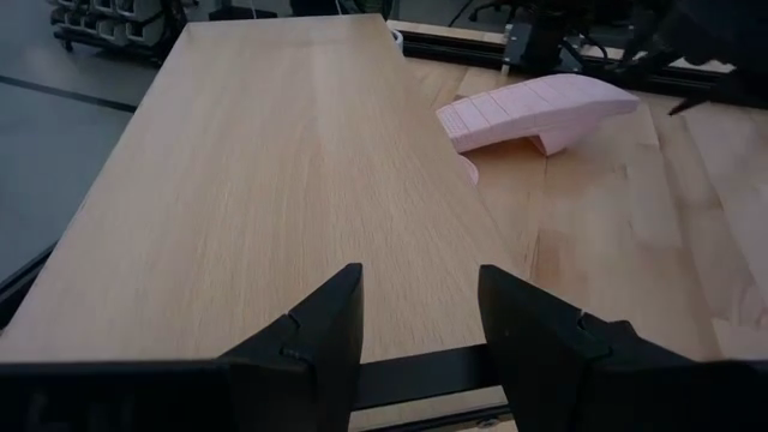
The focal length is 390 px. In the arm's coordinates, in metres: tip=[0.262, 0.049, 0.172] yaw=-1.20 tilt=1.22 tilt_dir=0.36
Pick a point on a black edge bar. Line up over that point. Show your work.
Black edge bar: pixel (401, 379)
Going straight down, the gripper lands at: (412, 360)
Error right in the image ~ -0.006 m
Error up in the image ~ -0.017 m
Image right, in the arm's axes = (cos(yaw), sin(yaw)) = (cos(-1.20), sin(-1.20)) = (0.362, -0.932)
Image up, in the arm's axes = (-sin(yaw), cos(yaw)) = (0.932, 0.362)
Move = error right * image right + error up * image up = -0.006 * (0.362, -0.932) + (-0.017) * (0.932, 0.362) = (-0.018, -0.001) m
New position = tip + move = (0.262, 0.049) + (-0.018, -0.001) = (0.244, 0.048) m
Distance to move = sqrt((-0.018)**2 + (-0.001)**2) = 0.018 m
Lined up to begin with (within 0.02 m)? 0.018 < 0.02, so yes
